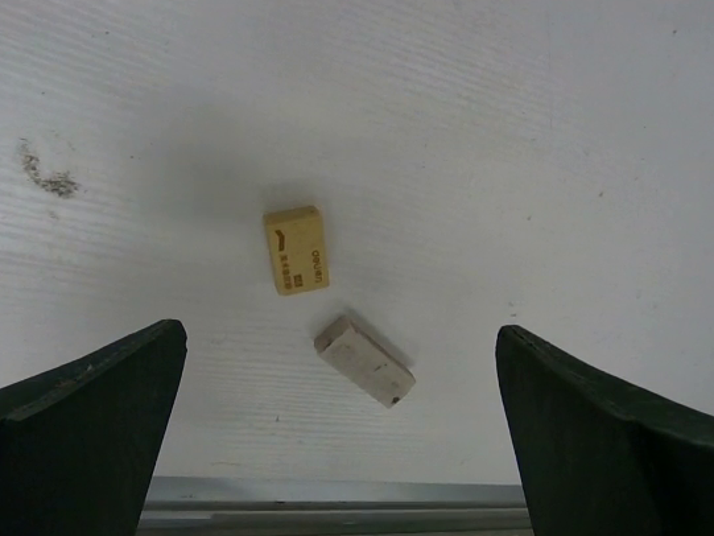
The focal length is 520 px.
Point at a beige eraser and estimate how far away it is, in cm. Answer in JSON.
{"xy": [294, 250], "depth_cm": 20.1}
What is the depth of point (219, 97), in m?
0.179
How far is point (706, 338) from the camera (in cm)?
32.4
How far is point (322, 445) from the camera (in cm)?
26.9
